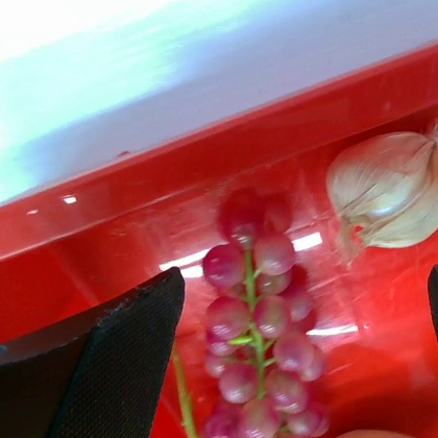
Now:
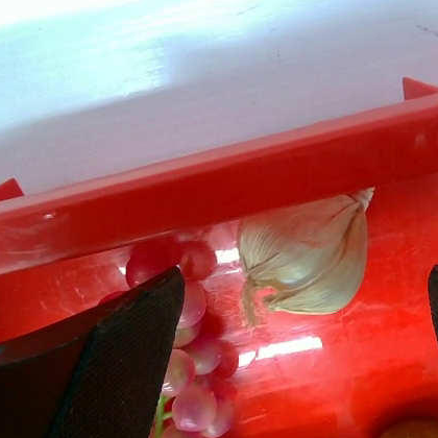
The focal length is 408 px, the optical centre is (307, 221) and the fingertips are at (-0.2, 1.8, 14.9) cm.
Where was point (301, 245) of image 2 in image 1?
[395, 174]
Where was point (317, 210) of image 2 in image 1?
[401, 146]
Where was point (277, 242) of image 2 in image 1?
[374, 174]
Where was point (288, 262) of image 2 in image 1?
[385, 190]
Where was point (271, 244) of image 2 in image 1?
[368, 177]
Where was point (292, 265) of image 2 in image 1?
[389, 193]
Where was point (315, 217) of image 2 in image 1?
[401, 151]
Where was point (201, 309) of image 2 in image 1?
[292, 256]
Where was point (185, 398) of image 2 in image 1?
[286, 341]
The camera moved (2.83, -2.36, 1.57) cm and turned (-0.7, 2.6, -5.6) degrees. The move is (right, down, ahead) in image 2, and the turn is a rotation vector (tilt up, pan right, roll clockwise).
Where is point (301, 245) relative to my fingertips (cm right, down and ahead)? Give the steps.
Same point in image 1: (395, 174)
Lens distortion: small
Without the rotation = (395, 174) rotated by (0.7, -2.6, 5.6) degrees = (380, 177)
Disparity in x = 380 - 301 = 79 px
Pixels from centre = 380 - 307 = 73 px
Depth = (focal length · move right - pixels from centre · move ahead) / disparity = (408 · 2.83 - 73 · 1.57) / 79 = (1154.64 - 114.61) / 79 = 1040.03 / 79 = 13.2 cm
Right of the camera = (x - centre x) · depth / focal length = (301 - 307) · 13.2 / 408 = -0.2 cm
Down from the camera = (y - centre y) · depth / focal length = (245 - 221) · 13.2 / 408 = 0.8 cm
From the fingertips = (right, down, depth) - fingertips = (-0.2, 0.8, 13.2) - (-0.2, 1.8, 14.9) = (0.0, -1.0, -1.7) cm
Is that point where the fingertips would close? no
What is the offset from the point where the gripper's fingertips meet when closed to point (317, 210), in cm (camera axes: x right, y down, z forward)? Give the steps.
Same point in image 1: (401, 146)
Lens distortion: small
Without the rotation = (401, 146) rotated by (0.7, -2.6, 5.6) degrees = (389, 150)
Disparity in x = 389 - 317 = 72 px
Pixels from centre = 389 - 307 = 82 px
Depth = (focal length · move right - pixels from centre · move ahead) / disparity = (408 · 2.83 - 82 · 1.57) / 72 = (1154.64 - 128.74) / 72 = 1025.9 / 72 = 14.2 cm
Right of the camera = (x - centre x) · depth / focal length = (317 - 307) · 14.2 / 408 = 0.3 cm
Down from the camera = (y - centre y) · depth / focal length = (210 - 221) · 14.2 / 408 = -0.4 cm
From the fingertips = (right, down, depth) - fingertips = (0.3, -0.4, 14.2) - (-0.2, 1.8, 14.9) = (0.5, -2.2, -0.7) cm
Is that point where the fingertips would close? no
